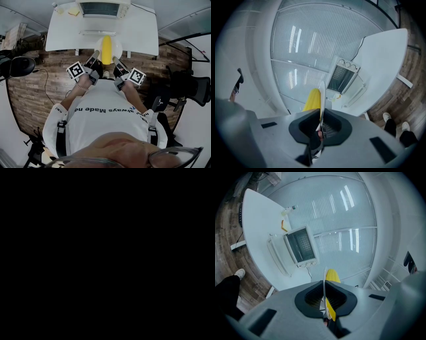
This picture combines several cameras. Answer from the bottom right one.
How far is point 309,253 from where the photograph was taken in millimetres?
752

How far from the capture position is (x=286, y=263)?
408 mm

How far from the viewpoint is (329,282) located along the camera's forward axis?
0.306 feet

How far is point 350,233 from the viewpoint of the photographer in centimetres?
68.2

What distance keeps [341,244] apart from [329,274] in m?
0.731

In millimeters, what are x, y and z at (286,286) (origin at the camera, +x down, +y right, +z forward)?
(241, -265, 315)

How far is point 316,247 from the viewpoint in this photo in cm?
75.3

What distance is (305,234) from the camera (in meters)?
0.636

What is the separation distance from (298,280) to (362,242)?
1159mm

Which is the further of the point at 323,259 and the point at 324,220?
the point at 323,259

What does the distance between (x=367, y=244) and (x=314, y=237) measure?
3.354 ft

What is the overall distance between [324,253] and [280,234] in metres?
0.642

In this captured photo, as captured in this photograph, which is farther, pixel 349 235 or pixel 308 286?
pixel 349 235

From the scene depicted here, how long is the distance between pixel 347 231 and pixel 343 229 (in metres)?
0.069

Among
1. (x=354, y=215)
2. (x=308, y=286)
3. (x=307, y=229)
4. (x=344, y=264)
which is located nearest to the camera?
(x=308, y=286)

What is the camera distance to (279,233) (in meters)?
0.372

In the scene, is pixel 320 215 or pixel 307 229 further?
pixel 320 215

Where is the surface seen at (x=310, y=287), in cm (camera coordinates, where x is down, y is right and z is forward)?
(5.2, -1.7, 7.5)

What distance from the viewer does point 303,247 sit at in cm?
70.6

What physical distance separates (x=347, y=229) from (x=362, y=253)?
60.5cm

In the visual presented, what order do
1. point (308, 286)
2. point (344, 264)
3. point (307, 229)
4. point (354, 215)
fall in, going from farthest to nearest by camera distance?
1. point (344, 264)
2. point (354, 215)
3. point (307, 229)
4. point (308, 286)

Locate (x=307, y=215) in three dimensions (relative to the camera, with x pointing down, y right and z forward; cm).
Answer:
(-55.0, -17.6, 55.5)

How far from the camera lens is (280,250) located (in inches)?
13.99
